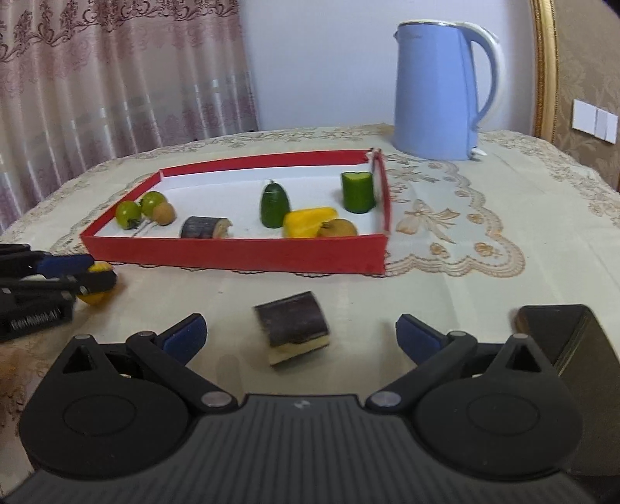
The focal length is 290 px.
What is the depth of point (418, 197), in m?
0.306
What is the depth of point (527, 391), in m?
0.046
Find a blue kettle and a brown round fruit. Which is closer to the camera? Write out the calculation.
Blue kettle: at (438, 116), depth ≈ 37.9 cm
Brown round fruit: at (336, 226), depth ≈ 22.2 cm
Comparison: 22.2 < 37.9
Closer to the camera: brown round fruit
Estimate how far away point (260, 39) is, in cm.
110.9
